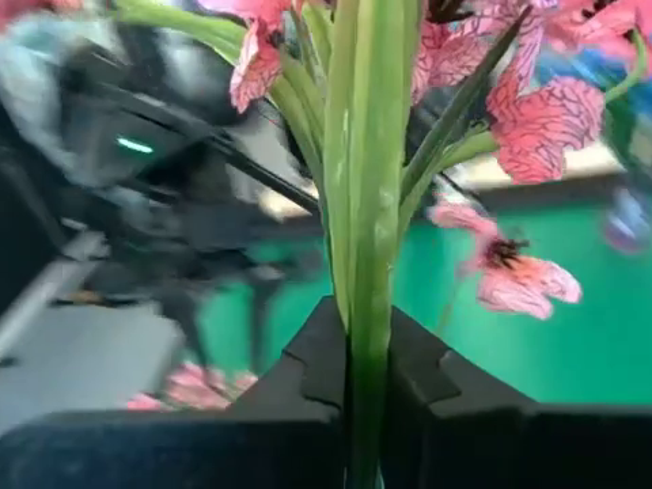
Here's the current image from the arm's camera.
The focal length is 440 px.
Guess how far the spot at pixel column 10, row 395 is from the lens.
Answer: 1817 mm
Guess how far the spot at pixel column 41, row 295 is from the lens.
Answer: 2438 mm
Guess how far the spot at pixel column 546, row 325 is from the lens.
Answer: 527 mm
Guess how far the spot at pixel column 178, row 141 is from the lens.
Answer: 349 mm
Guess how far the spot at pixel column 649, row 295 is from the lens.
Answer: 529 mm
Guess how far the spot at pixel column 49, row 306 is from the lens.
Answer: 2334 mm
